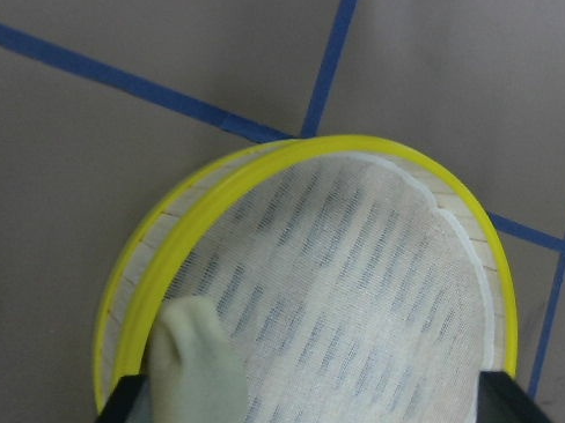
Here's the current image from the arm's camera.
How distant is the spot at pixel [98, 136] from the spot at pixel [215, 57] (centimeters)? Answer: 7.3 centimeters
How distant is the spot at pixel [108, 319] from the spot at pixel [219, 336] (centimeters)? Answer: 5.1 centimeters
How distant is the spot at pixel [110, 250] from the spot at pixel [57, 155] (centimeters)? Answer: 5.2 centimeters
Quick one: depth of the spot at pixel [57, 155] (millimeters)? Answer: 245 millimeters
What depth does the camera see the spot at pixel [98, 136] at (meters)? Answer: 0.253 meters
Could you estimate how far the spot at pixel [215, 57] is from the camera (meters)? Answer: 0.276 meters
